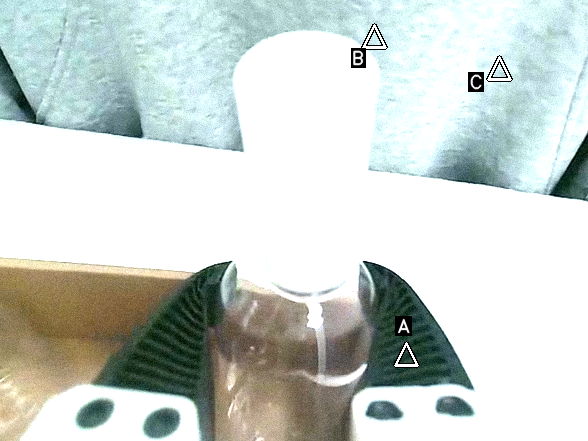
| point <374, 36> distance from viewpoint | 21.5 cm. |
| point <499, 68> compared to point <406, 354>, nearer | Point <406, 354>. |
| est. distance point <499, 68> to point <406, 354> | 18.1 cm. |
